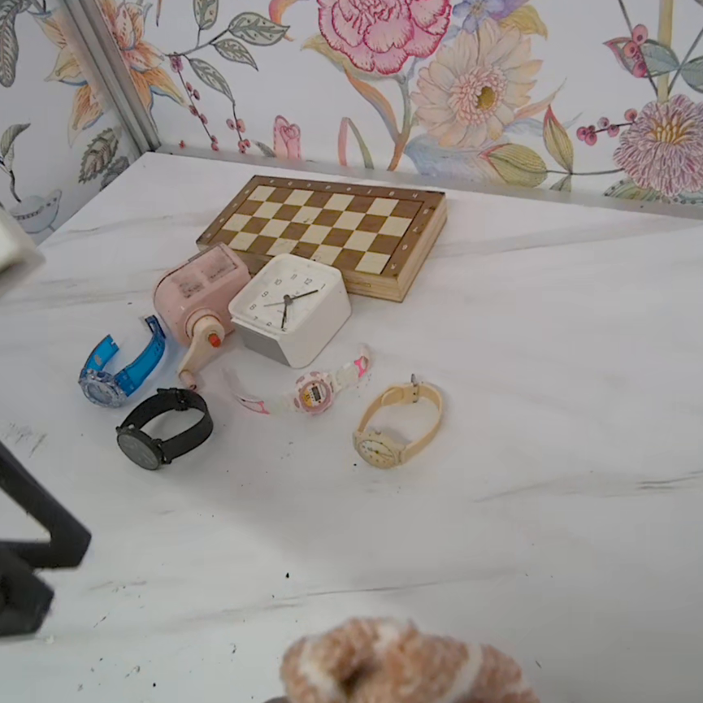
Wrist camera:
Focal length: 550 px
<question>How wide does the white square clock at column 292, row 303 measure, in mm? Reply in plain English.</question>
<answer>The real width of the white square clock at column 292, row 303 is roughly 93 mm.</answer>
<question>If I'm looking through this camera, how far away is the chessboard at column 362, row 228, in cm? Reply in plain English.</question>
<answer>Looking through the camera, the chessboard at column 362, row 228 is about 53.6 cm away.</answer>
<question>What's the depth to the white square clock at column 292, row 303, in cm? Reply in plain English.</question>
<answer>From the lens, the white square clock at column 292, row 303 is about 48.2 cm away.</answer>
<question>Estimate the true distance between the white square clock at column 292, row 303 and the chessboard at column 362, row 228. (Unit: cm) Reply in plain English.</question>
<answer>Going straight from the white square clock at column 292, row 303 to the chessboard at column 362, row 228 covers 11.4 cm.</answer>
